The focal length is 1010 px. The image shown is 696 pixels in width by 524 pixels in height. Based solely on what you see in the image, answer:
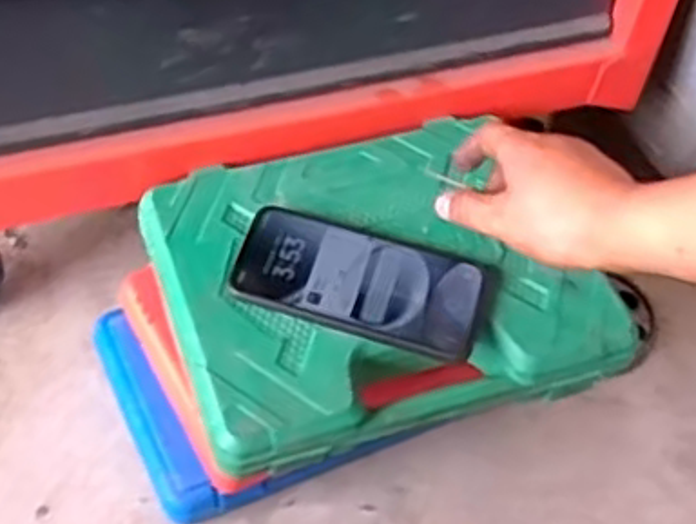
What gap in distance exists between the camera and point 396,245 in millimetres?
697

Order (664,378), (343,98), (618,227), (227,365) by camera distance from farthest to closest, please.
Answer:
(664,378) → (343,98) → (227,365) → (618,227)

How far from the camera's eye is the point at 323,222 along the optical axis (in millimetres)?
710

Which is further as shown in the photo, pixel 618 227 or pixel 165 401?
pixel 165 401

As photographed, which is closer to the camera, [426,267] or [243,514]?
[426,267]

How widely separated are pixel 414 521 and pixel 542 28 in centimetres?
39.7

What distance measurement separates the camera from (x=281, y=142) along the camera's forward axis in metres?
0.76

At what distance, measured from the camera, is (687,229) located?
0.51m

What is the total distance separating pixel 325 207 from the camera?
728mm

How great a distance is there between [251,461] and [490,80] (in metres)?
0.36

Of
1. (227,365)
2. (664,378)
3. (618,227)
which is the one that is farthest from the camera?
(664,378)

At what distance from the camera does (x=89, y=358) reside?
0.85m

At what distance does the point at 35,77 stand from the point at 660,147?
1.953 feet

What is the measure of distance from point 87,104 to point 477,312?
0.997 ft

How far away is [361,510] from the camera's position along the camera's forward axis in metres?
0.80

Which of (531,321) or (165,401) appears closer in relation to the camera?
(531,321)

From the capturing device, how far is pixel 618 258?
0.56 m

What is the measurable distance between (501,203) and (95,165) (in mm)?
295

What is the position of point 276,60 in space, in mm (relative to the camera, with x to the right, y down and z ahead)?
(-52, -146, 725)

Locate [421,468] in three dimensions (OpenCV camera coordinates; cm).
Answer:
(5.9, 16.7, 83.1)

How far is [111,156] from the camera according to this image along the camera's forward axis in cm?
71.5

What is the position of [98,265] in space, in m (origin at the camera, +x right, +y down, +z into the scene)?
(-0.233, 0.004, 0.929)

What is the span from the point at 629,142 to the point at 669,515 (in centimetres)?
35.8
